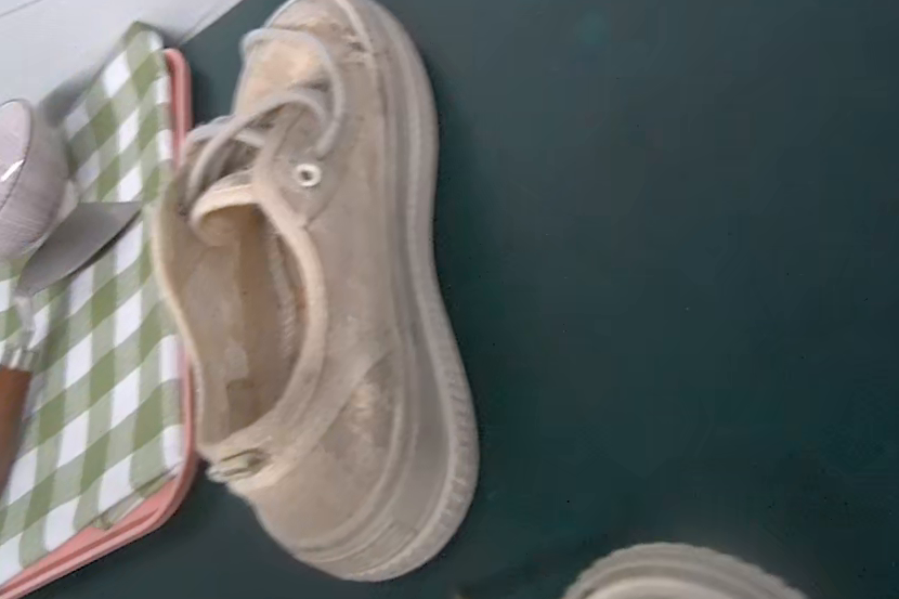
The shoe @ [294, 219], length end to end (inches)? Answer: 9.0
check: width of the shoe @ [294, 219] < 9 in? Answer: Yep.
